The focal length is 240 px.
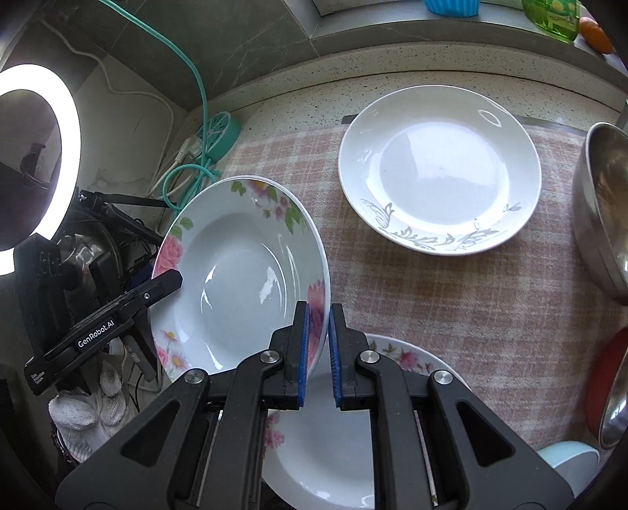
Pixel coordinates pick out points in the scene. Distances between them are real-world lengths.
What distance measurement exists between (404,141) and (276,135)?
17.1cm

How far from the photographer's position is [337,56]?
0.28m

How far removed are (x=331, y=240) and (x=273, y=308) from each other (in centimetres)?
8.6

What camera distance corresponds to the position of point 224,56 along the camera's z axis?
0.30m

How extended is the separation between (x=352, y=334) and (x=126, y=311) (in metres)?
0.15

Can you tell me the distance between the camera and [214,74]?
1.132 feet

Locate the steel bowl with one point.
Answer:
(601, 204)

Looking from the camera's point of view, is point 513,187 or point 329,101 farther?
point 329,101

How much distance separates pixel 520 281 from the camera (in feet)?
0.44

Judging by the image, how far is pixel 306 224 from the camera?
5.33 inches

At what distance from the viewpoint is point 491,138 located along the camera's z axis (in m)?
0.16

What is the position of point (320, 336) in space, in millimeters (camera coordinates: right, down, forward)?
(3, 44, 116)

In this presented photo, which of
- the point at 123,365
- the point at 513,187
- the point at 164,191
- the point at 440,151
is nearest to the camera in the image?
the point at 513,187

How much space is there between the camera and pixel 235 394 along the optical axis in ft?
0.19

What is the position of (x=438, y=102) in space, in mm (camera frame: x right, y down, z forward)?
(123, -146, 186)

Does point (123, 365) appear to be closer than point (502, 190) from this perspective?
No

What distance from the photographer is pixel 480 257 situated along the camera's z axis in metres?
0.15

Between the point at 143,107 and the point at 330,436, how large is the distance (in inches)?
24.68
